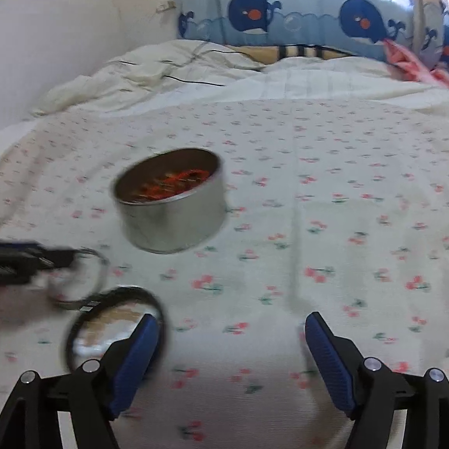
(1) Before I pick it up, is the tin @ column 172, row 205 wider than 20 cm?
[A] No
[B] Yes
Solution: [A] No
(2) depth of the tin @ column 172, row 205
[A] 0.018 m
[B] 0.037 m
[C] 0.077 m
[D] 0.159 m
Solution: [D] 0.159 m
